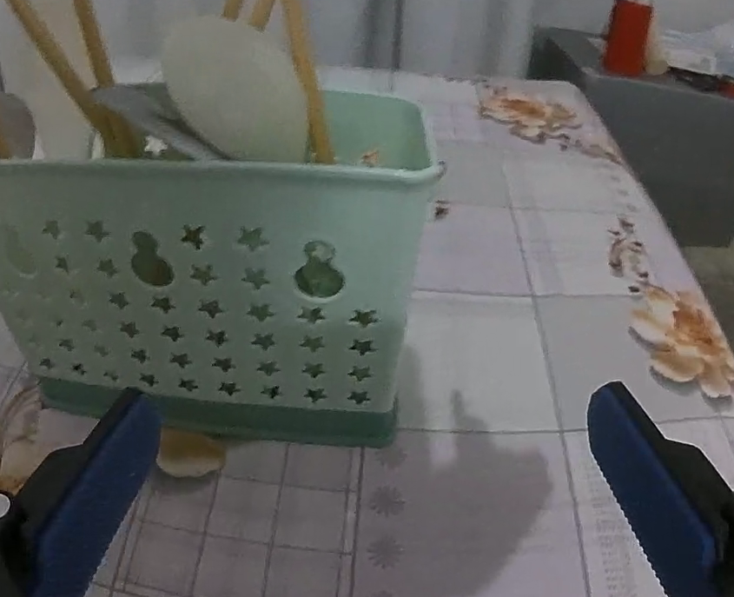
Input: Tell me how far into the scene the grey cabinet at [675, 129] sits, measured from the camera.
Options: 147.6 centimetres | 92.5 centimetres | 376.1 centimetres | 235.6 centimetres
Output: 92.5 centimetres
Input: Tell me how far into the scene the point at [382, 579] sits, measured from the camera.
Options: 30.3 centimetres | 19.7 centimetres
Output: 19.7 centimetres
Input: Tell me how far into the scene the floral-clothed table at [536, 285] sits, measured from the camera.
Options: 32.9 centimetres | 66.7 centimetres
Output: 32.9 centimetres
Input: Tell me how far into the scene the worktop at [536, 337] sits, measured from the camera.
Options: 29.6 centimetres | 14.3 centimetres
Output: 29.6 centimetres
